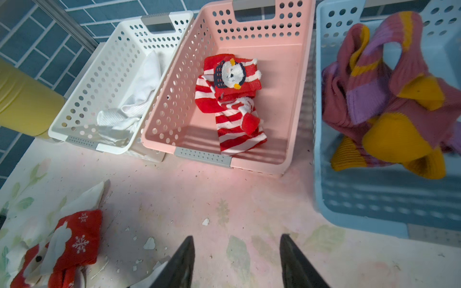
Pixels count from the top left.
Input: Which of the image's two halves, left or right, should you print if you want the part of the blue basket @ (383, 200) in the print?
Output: Right.
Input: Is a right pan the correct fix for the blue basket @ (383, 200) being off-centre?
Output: Yes.
